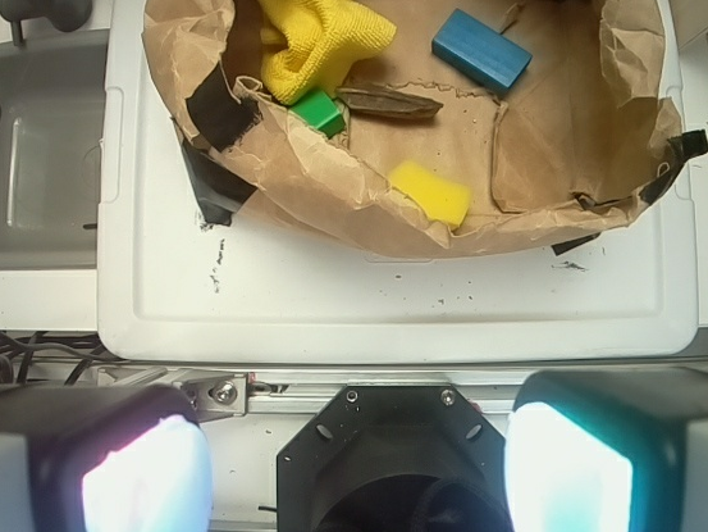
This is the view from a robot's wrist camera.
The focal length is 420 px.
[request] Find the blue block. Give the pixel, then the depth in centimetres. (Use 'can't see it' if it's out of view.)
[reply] x=479, y=51, 27 centimetres
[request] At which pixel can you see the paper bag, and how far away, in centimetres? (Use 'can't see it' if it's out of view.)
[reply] x=334, y=185, 16 centimetres
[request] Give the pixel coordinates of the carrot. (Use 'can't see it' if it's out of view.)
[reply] can't see it
